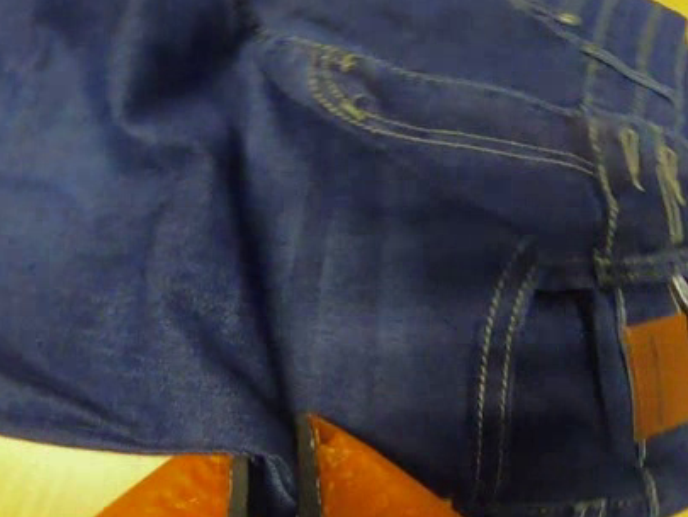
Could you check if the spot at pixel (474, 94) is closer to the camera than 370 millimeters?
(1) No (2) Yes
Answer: 2
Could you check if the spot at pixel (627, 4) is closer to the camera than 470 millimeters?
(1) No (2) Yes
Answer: 2
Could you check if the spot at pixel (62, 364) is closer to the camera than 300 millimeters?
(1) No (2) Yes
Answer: 2
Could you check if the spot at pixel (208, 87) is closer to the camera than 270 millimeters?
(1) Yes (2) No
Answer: 1
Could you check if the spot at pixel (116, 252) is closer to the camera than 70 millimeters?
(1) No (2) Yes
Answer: 1
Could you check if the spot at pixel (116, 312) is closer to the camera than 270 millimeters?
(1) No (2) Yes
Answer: 2
